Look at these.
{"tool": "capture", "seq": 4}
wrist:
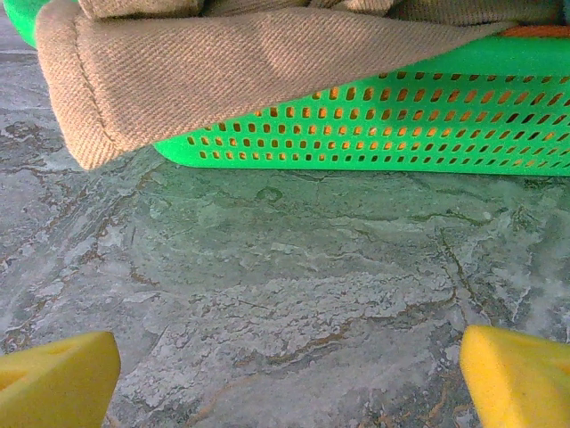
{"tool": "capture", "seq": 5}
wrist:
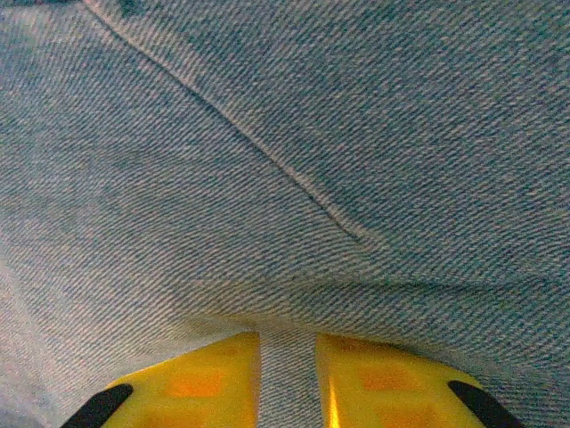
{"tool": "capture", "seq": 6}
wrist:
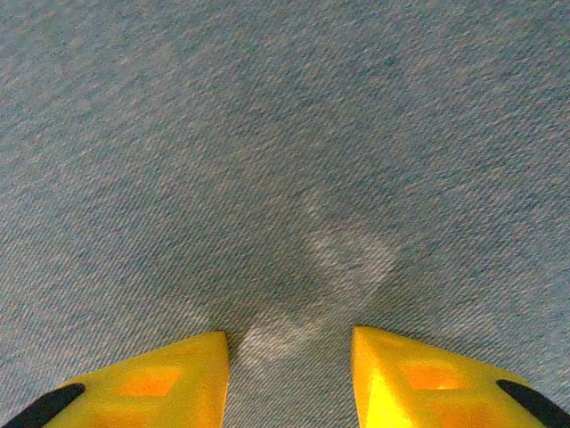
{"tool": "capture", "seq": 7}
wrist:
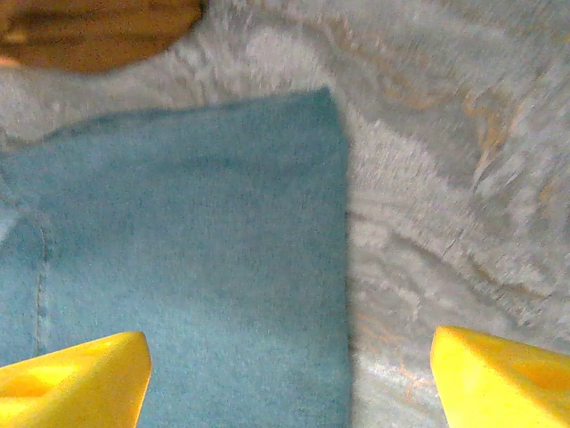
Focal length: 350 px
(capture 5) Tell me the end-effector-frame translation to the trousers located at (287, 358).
left by 1 mm; down by 6 mm; forward by 2 mm
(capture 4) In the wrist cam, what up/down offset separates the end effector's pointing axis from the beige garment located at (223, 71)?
up by 66 mm
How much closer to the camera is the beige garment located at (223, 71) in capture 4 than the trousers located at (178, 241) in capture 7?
124 mm
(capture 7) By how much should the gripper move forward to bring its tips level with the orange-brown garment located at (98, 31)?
226 mm
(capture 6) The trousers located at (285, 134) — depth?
85 mm
